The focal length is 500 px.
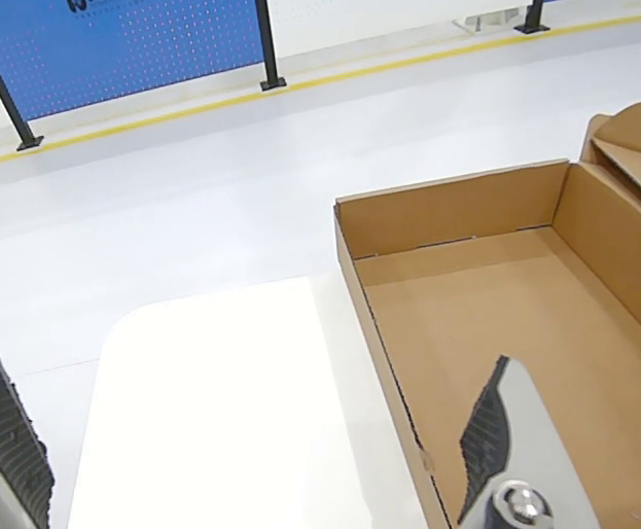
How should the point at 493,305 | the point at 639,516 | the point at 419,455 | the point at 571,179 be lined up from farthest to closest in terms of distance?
the point at 571,179 > the point at 493,305 > the point at 639,516 > the point at 419,455

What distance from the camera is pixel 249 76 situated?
2599mm

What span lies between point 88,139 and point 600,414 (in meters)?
2.58

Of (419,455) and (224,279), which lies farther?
(224,279)

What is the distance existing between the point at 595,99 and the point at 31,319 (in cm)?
229.3

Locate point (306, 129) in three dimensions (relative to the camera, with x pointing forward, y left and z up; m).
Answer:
(2.253, 0.068, 0.584)

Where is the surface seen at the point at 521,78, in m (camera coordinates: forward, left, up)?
(2.409, -0.862, 0.800)

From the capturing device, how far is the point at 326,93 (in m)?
2.51

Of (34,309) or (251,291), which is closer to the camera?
(251,291)

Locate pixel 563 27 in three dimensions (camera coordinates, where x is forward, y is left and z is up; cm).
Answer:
(283.3, -121.6, 119.1)

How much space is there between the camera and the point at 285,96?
2.53m

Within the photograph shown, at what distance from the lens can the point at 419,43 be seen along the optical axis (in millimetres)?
2749

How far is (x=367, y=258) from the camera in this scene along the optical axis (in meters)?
0.47

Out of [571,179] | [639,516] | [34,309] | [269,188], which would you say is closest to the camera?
[639,516]

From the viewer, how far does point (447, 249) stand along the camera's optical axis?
48.0 centimetres

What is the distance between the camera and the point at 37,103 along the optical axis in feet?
7.69

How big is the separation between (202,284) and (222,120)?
1152 mm

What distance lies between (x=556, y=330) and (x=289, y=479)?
9.18 inches

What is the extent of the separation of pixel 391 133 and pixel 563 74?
85.4cm

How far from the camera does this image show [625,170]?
431mm

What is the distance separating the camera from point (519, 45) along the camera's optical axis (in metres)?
2.69

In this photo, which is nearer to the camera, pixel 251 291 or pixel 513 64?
pixel 251 291

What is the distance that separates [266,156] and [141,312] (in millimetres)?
1736
